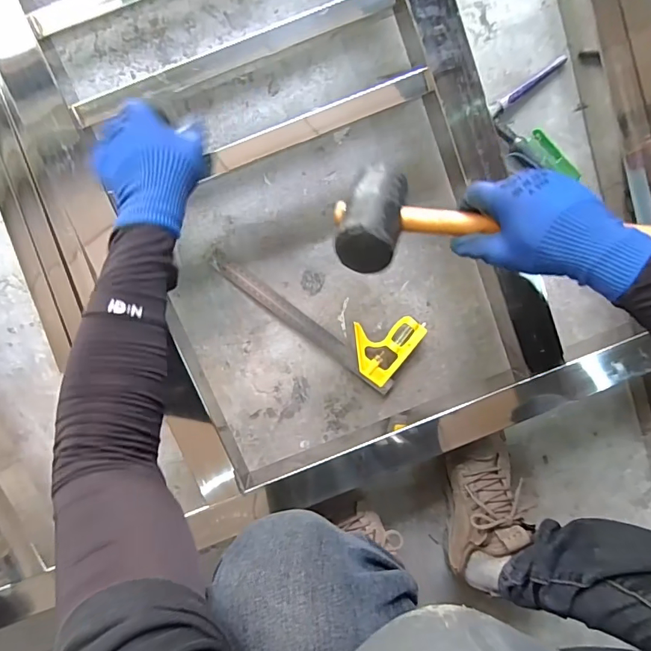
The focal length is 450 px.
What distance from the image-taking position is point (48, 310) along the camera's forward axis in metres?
0.573

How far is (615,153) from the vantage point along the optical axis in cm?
58.3

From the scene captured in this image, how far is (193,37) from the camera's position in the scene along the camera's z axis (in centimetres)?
55.6

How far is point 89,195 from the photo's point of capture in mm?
485

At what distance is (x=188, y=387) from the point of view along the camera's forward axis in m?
0.519

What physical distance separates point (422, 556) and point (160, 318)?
55.1 cm

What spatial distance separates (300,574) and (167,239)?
0.980ft

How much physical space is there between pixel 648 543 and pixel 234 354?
1.736 feet

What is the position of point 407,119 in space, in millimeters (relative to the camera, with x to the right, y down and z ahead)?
(105, -265, 576)

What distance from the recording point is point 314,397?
0.636 metres

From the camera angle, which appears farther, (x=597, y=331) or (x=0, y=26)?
(x=597, y=331)

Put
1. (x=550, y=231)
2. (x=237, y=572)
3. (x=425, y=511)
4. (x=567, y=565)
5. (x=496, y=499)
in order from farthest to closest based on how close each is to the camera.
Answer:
1. (x=425, y=511)
2. (x=496, y=499)
3. (x=567, y=565)
4. (x=550, y=231)
5. (x=237, y=572)

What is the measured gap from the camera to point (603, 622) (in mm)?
482

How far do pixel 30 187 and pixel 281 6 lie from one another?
0.383 m

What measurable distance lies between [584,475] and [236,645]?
0.624 meters

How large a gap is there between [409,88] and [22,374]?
632mm

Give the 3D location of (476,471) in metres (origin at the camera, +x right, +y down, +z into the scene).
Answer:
(0.199, 0.192, 0.589)

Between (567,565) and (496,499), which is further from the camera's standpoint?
(496,499)

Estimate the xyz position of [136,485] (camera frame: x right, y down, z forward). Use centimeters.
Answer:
(-13.6, 11.5, 32.2)

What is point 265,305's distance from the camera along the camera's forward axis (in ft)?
1.983

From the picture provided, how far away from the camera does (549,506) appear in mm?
681

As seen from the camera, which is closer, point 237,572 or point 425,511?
point 237,572

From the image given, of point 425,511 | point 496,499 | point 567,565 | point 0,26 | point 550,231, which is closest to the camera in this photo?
point 550,231
